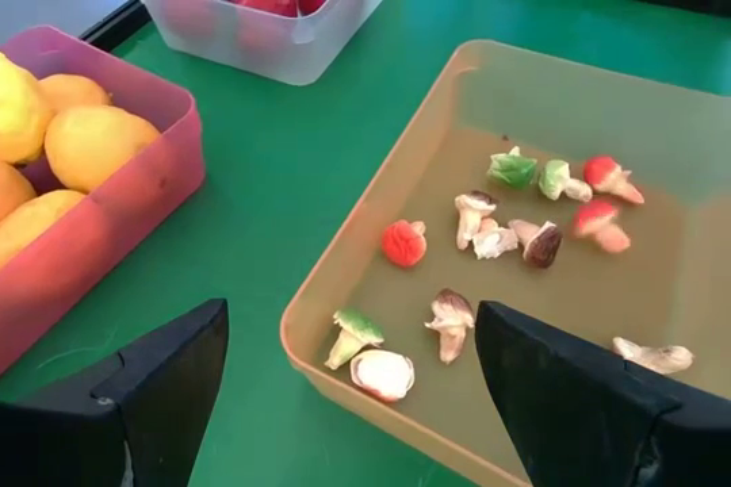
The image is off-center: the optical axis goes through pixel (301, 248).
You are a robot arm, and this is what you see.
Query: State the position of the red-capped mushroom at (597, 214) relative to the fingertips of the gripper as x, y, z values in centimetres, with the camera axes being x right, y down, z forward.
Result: (17.7, -4.0, 16.4)
